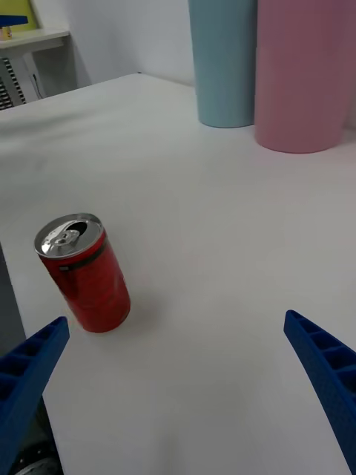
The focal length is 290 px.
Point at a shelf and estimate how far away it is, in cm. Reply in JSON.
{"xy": [30, 36], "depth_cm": 150.6}
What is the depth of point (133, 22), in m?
0.98
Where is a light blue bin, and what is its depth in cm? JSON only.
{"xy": [224, 60], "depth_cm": 51.2}
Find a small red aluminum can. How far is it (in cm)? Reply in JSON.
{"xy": [84, 274], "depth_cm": 21.5}
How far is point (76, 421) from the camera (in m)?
0.21
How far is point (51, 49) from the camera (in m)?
1.91
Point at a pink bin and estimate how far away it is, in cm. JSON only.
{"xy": [305, 72], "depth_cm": 40.2}
